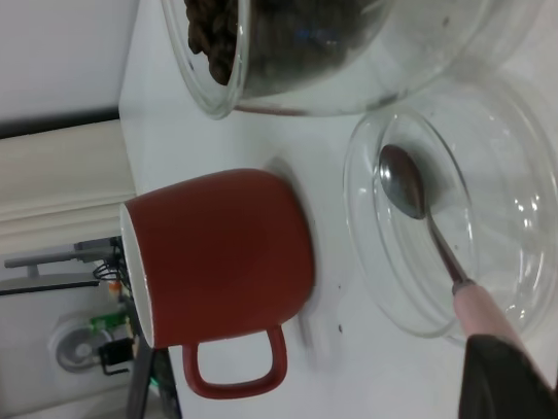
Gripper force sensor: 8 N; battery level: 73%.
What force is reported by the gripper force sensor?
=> 8 N
Tell me the distance between the spot at x=4, y=27 and the pink handle at x=478, y=311. No need to be exact.
=> 0.63 m
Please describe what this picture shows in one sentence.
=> The picture shows a red mug on a white surface beside a clear container holding dark brown pieces and a clear round dish, with a pink-handled spoon over the dish.
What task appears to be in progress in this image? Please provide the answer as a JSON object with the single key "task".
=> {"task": "handling a spoon at a clear round dish"}
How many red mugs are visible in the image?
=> One red mug.
